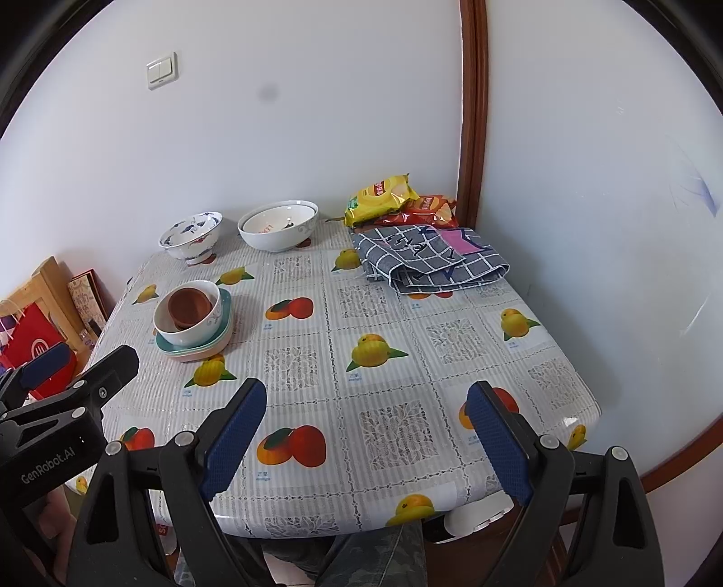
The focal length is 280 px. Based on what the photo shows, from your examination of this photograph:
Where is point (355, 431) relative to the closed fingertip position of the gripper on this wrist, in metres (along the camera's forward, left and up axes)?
(0.171, 0.015, -0.107)

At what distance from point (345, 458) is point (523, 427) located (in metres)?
0.248

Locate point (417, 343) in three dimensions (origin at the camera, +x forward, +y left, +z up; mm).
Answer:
(400, -73, -53)

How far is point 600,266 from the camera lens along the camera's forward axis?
1.226ft

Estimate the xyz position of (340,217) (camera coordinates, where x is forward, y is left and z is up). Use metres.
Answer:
(0.744, 0.076, 0.251)

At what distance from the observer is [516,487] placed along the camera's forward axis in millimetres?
62

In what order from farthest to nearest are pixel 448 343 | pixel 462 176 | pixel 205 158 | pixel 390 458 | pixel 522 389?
pixel 462 176 → pixel 205 158 → pixel 448 343 → pixel 522 389 → pixel 390 458

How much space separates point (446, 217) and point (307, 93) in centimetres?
46.4

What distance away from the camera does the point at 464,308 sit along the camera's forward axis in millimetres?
451

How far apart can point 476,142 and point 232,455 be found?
82.8cm

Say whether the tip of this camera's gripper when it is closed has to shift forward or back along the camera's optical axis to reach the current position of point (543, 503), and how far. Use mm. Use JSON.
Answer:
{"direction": "back", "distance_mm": 82}

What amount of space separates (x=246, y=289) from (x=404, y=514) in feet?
1.509

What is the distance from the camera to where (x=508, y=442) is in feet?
0.244

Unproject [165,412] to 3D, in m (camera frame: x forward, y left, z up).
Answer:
(0.300, 0.289, -0.150)

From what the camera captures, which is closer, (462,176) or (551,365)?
(551,365)

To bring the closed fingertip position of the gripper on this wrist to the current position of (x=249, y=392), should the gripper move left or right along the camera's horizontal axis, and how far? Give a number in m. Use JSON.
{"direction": "left", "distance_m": 0.046}

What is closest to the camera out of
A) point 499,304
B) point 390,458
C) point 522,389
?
point 390,458

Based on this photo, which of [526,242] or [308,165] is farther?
[308,165]

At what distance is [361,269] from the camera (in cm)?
54.4

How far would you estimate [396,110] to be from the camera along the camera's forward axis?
59.0 centimetres

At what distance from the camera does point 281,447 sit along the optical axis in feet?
0.928

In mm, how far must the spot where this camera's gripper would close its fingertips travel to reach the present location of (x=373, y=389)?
224

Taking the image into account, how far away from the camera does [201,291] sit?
0.404 meters

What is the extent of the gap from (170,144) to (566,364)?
99.2 centimetres

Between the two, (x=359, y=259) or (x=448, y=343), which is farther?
(x=359, y=259)

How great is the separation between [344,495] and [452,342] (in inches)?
10.13

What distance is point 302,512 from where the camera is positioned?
0.226 metres
